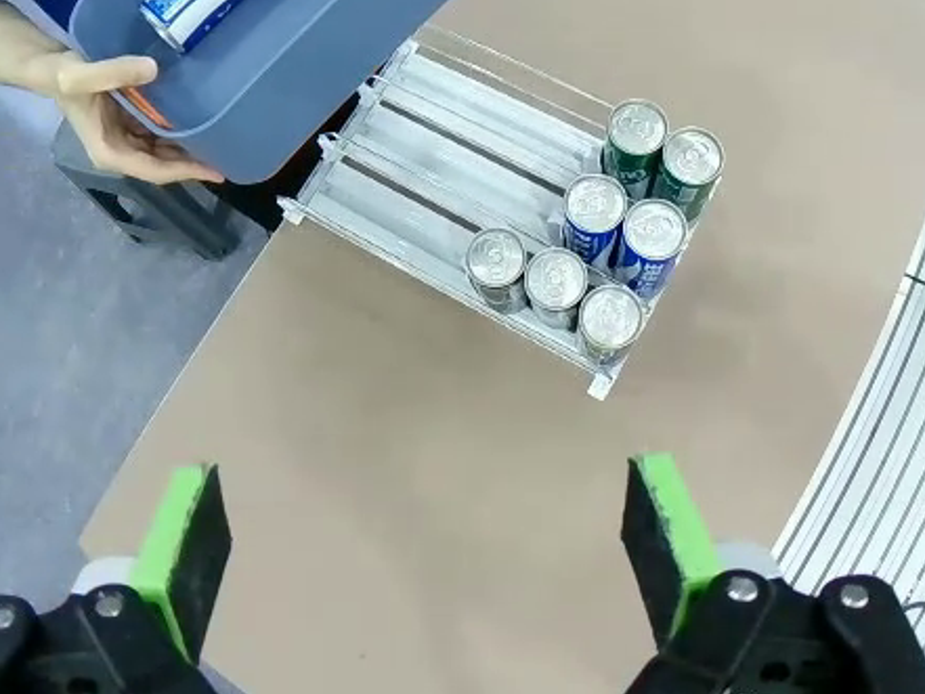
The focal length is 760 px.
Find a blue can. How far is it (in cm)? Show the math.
Position in the image: (655, 233)
Edges: (622, 236), (676, 259)
Apparent size = sqrt((676 - 622)**2 + (259 - 236)**2) = 59 px
Actual size ~ 4.8 cm
Distance = focal length * actual size / apparent size = 760 * 4.8 / 59 = 61.8 cm
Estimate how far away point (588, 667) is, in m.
0.61
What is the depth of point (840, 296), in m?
0.68
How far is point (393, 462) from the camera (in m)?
0.70
